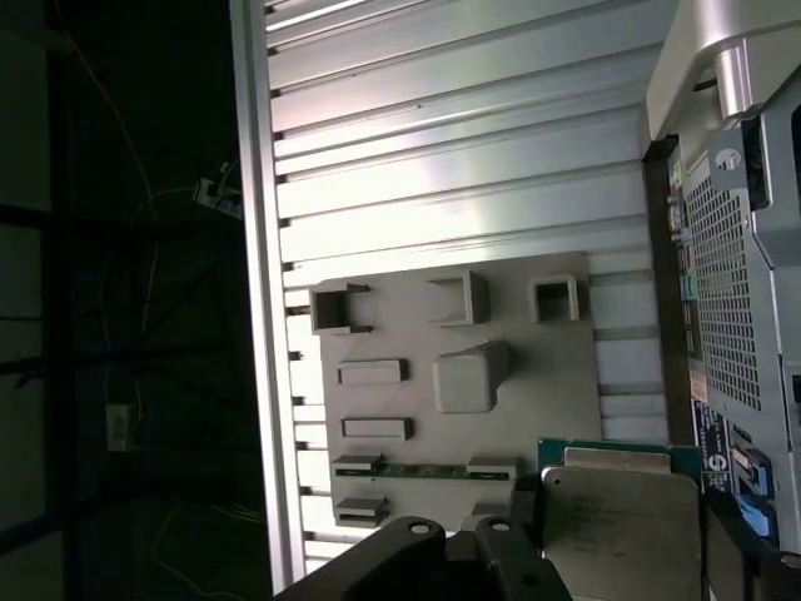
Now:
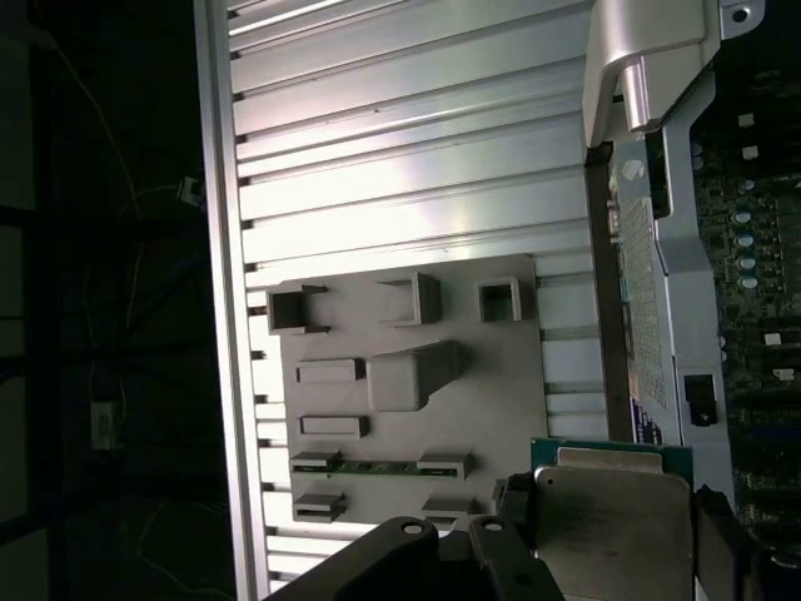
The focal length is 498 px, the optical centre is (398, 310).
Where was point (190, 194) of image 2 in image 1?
[207, 196]
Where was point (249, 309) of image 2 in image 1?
[287, 309]
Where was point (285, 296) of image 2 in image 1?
[328, 295]
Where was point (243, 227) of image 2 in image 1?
[280, 225]
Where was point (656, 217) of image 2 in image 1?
[753, 208]
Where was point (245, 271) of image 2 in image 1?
[283, 270]
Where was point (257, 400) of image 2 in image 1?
[294, 401]
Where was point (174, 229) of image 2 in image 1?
[190, 231]
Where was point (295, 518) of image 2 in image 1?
[338, 523]
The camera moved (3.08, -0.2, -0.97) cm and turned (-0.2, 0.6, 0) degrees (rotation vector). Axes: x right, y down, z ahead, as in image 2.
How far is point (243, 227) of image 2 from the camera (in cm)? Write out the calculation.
Same point in image 1: (280, 225)
Lens distortion: small
Corrected for the turn = (280, 225) rotated by (0.2, -0.6, 0) degrees = (274, 223)
Shift in x = 274 - 243 = 31 px
Pixels from centre = 274 - 398 = -124 px
Depth = (focal length · move right - pixels from centre · move ahead) / shift = (498 · 3.08 - (-124) · (-0.97)) / 31 = (1533.84 - 120.28) / 31 = 1413.56 / 31 = 45.6 cm
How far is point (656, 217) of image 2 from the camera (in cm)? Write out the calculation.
Same point in image 1: (753, 208)
Lens distortion: small
Corrected for the turn = (753, 208) rotated by (0.2, -0.6, 0) degrees = (745, 207)
Shift in x = 745 - 656 = 89 px
Pixels from centre = 745 - 398 = 347 px
Depth = (focal length · move right - pixels from centre · move ahead) / shift = (498 · 3.08 - 347 · (-0.97)) / 89 = (1533.84 - (-336.59)) / 89 = 1870.43 / 89 = 21.0 cm
